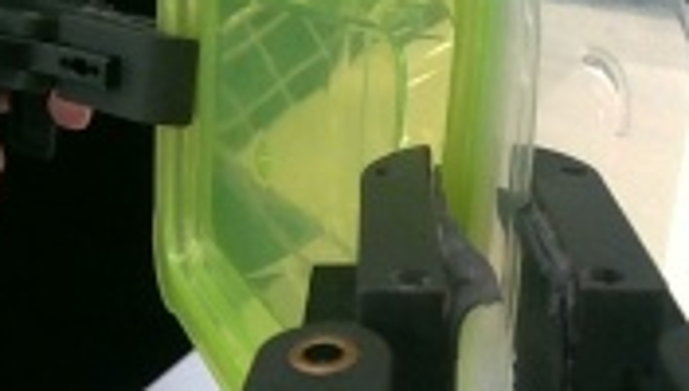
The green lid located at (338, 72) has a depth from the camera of 0.19 m.
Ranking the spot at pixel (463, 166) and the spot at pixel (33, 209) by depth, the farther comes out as the spot at pixel (33, 209).
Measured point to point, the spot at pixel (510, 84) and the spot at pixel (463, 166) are 0.01 m apart.
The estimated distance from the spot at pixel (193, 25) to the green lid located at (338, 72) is 0.06 m.
